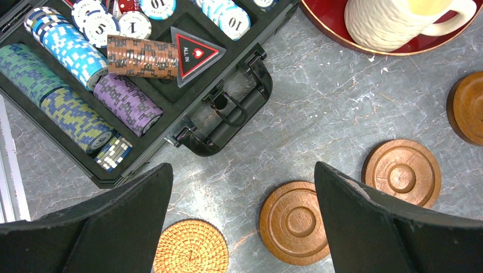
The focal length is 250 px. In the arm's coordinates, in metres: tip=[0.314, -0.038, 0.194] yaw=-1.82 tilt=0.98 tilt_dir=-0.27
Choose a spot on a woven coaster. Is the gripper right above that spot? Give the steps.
Woven coaster: at (192, 251)
Where the gripper would land: (238, 164)
Error right in the image ≈ -0.059 m
Error up in the image ≈ -0.111 m
Image right, in the arm's axes = (cos(yaw), sin(yaw)) = (cos(-1.82), sin(-1.82)) = (-0.247, -0.969)
Image up, in the arm's axes = (-sin(yaw), cos(yaw)) = (0.969, -0.247)
Move = error right × image right + error up × image up = -0.059 × (-0.247, -0.969) + (-0.111) × (0.969, -0.247) = (-0.093, 0.085) m
Goal = tip + move = (0.314, -0.038) + (-0.093, 0.085) = (0.221, 0.047) m
Length of the move = √((-0.093)² + 0.085²) = 0.126 m
Lined up (within 0.02 m)? 0.126 ≥ 0.02, so no
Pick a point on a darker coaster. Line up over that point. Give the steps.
Darker coaster: at (465, 98)
Where the gripper would land: (238, 164)
Error right in the image ≈ 0.325 m
Error up in the image ≈ 0.092 m
Image right, in the arm's axes = (cos(yaw), sin(yaw)) = (cos(-1.82), sin(-1.82)) = (-0.247, -0.969)
Image up, in the arm's axes = (-sin(yaw), cos(yaw)) = (0.969, -0.247)
Move = error right × image right + error up × image up = 0.325 × (-0.247, -0.969) + 0.092 × (0.969, -0.247) = (0.009, -0.338) m
Goal = tip + move = (0.314, -0.038) + (0.009, -0.338) = (0.323, -0.376) m
Length of the move = √(0.009² + (-0.338)²) = 0.338 m
Lined up to begin with (within 0.02 m)? 0.338 ≥ 0.02, so no
